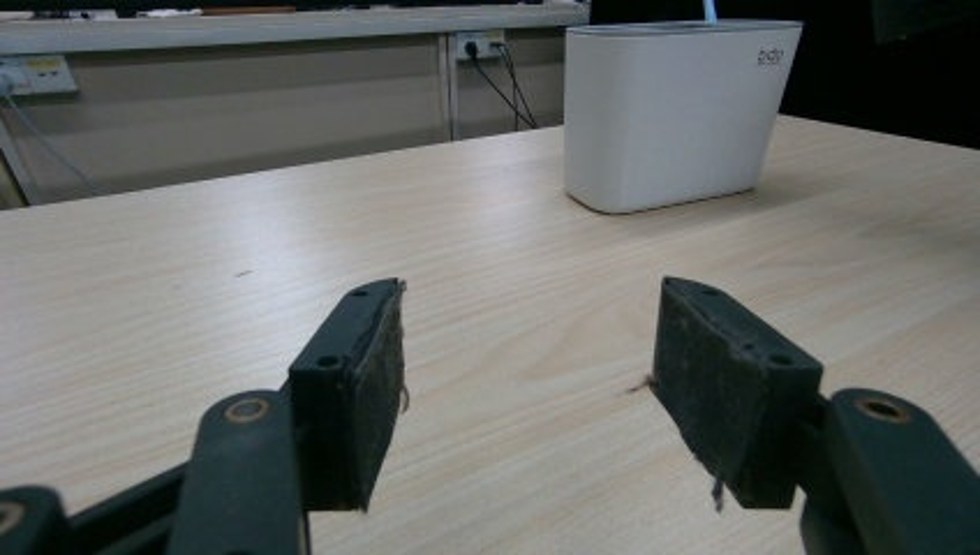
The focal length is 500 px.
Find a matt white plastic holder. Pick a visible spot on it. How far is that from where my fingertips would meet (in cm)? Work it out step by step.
Where the fingertips would meet: pixel (532, 310), depth: about 11.4 cm
Matt white plastic holder: pixel (676, 84), depth: about 30.0 cm
Forward = object depth - fingertip depth = 30.0 - 11.4 = 18.6 cm
Right of the fingertips: about 10.2 cm
Down from the fingertips: about -12.4 cm
Total distance = sqrt(forward^2 + right^2 + down^2) = sqrt(18.6^2 + 10.2^2 + (-12.4)^2) = 24.6 cm
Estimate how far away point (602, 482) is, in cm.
15.6
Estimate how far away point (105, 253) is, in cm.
30.4
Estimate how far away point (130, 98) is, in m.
1.257
